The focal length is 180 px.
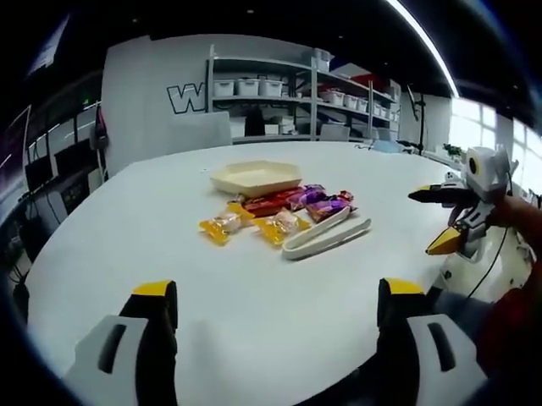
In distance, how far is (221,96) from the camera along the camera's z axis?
1816 millimetres

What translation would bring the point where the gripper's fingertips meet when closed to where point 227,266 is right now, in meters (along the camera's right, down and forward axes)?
(-0.049, 0.019, 0.059)

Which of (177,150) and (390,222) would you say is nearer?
(390,222)

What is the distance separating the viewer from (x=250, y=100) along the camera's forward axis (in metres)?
2.078

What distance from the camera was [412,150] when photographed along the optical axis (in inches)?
50.37

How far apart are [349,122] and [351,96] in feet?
2.799

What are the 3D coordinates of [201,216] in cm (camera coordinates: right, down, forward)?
(-12.2, 2.2, 27.9)

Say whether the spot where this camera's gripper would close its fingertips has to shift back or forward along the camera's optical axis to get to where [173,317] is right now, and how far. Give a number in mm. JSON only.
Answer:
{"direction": "back", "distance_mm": 51}

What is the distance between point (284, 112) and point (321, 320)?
3.116 m

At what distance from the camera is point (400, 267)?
16.6 centimetres

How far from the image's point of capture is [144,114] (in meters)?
1.723

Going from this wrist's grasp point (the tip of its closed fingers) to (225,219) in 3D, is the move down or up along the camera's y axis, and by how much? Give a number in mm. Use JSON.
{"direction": "up", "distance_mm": 29}

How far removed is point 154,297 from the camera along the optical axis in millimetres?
71

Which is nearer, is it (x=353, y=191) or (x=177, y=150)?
(x=353, y=191)

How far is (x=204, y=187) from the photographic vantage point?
40.3 cm

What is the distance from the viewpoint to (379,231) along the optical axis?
237mm

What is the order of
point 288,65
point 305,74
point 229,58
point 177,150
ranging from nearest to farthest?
point 177,150, point 229,58, point 288,65, point 305,74

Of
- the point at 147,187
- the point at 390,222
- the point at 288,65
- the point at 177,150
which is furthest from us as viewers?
the point at 288,65

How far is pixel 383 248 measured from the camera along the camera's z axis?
0.202 metres

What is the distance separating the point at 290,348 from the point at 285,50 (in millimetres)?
3540

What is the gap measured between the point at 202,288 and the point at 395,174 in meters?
0.670

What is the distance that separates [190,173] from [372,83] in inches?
150.69

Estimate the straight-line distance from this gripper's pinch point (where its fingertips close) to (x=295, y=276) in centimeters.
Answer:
5.8

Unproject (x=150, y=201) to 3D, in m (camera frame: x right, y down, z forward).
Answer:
(-0.282, -0.005, 0.335)

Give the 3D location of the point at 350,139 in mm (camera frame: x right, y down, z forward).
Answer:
(1392, -1195, 2944)

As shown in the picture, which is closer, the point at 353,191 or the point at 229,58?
the point at 353,191

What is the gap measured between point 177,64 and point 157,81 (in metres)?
0.384
